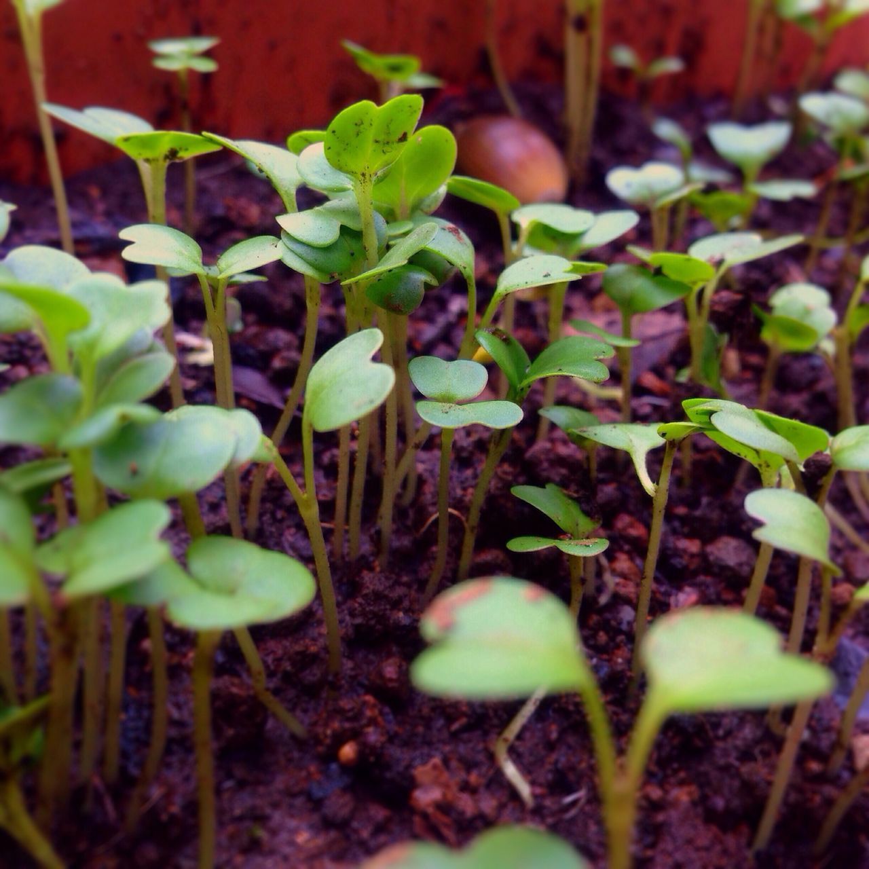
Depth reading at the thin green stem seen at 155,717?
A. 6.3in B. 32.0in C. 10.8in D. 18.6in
A

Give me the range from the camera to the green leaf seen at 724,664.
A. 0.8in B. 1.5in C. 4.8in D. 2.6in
C

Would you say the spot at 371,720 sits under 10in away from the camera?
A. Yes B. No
A

